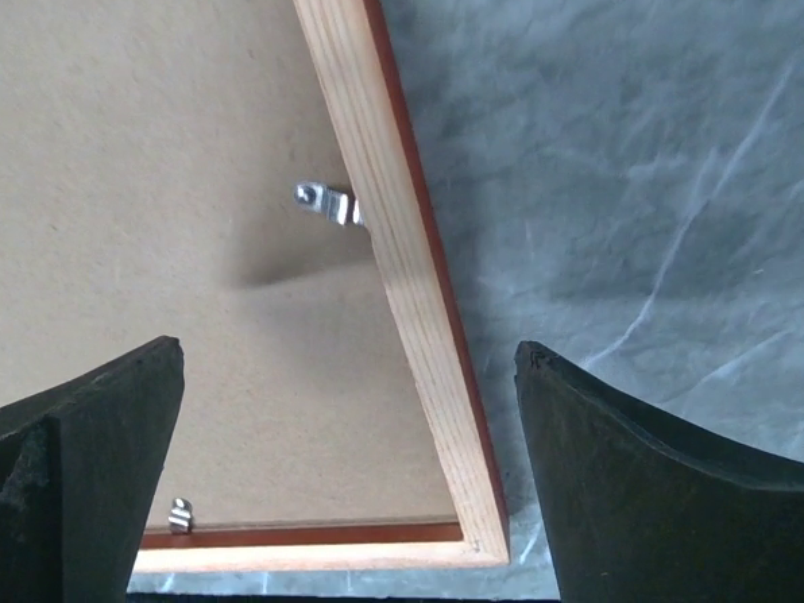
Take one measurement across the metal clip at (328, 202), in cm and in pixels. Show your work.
Physical size ≈ 1.9 cm
Opposite edges: (295, 192), (360, 213)
Size in the image = √((360 − 295)² + (213 − 192)²) = 68 px
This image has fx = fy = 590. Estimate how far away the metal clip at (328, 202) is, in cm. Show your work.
Depth = focal length × physical size / size in the image = 590 × 1.9 / 68 = 16.5 cm
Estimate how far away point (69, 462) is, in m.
0.09
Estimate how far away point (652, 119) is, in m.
0.14
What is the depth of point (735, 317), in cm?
15.7
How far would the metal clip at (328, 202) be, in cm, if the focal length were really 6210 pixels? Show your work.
Depth = focal length × physical size / size in the image = 6210 × 1.9 / 68 = 173.5 cm
